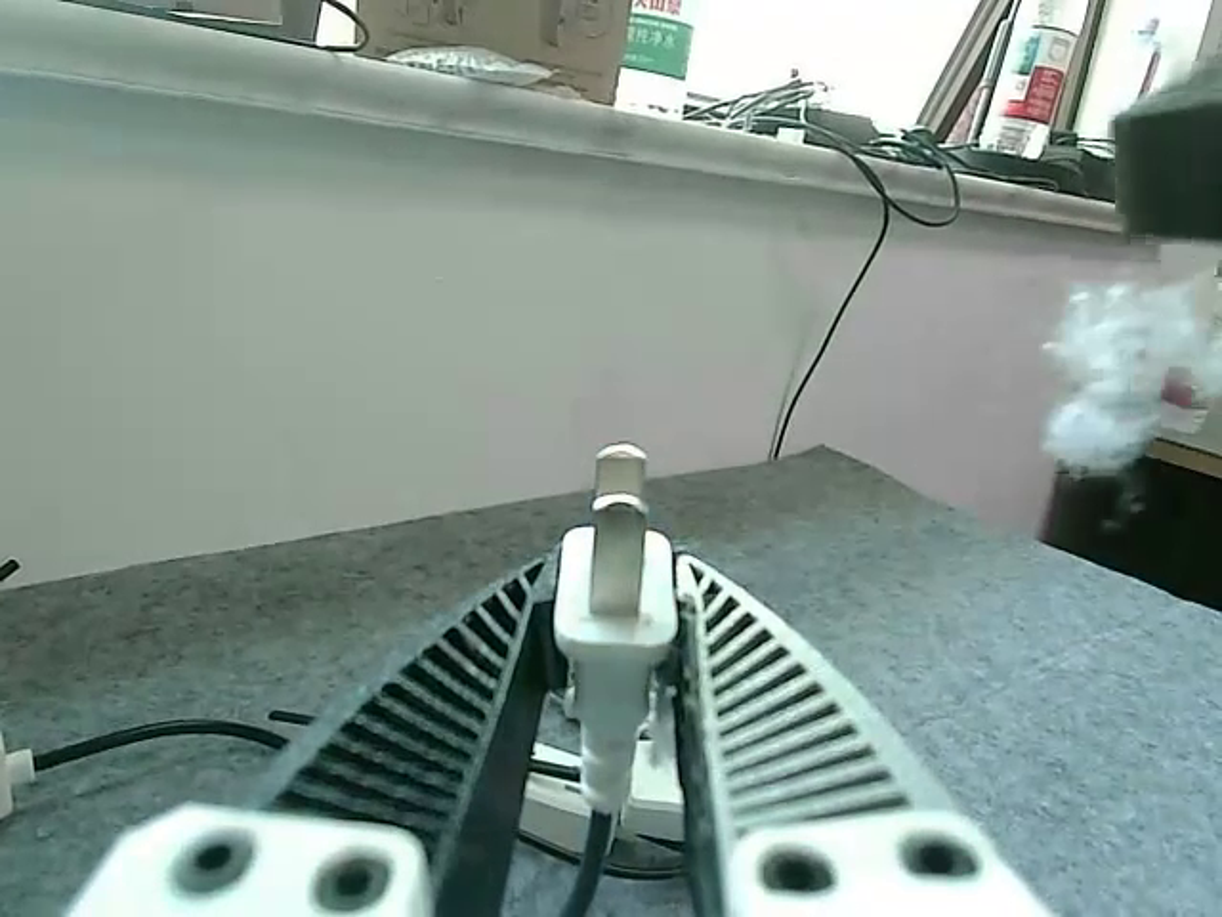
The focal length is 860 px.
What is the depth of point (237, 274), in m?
0.46
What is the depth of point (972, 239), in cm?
85.9
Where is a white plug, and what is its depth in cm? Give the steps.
Location: (617, 619)
Endpoints: (556, 629), (676, 629)
Span in pixels = 676 - 556 = 120 px
Physical span ≈ 1.6 cm
Depth = focal length · physical span / span in pixels = 860 · 1.6 / 120 = 11.5 cm
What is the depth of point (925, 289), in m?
0.84
